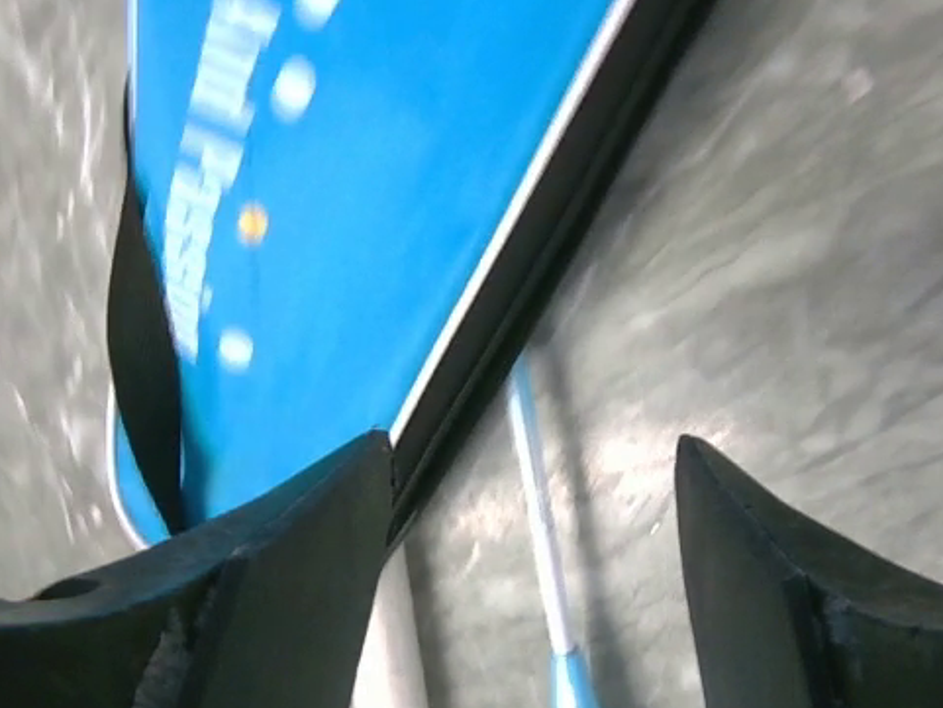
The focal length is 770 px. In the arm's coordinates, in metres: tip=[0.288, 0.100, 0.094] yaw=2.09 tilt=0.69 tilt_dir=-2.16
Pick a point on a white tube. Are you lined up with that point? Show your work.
White tube: at (389, 699)
Where the gripper would land if it went straight down: (642, 346)
Gap right in the image ≈ -0.088 m
Gap up in the image ≈ -0.140 m
Image right, in the arm's axes = (cos(yaw), sin(yaw)) = (cos(2.09), sin(2.09)) = (-0.496, 0.868)
Image up, in the arm's axes = (-sin(yaw), cos(yaw)) = (-0.868, -0.496)
Move = gap right * image right + gap up * image up = -0.088 * (-0.496, 0.868) + (-0.140) * (-0.868, -0.496) = (0.165, -0.007) m
Goal = tip + move = (0.288, 0.100) + (0.165, -0.007) = (0.453, 0.093) m
Length of the move = sqrt(0.165^2 + (-0.007)^2) = 0.165 m
Lined up (within 0.02 m)? 0.165 >= 0.02, so no
